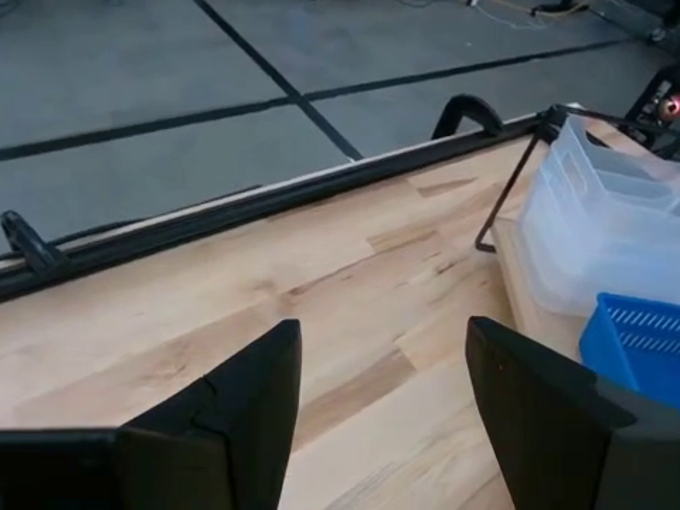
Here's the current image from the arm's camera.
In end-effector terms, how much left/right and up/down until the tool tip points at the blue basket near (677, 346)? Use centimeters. Right by 27.4 centimeters, down by 14.5 centimeters
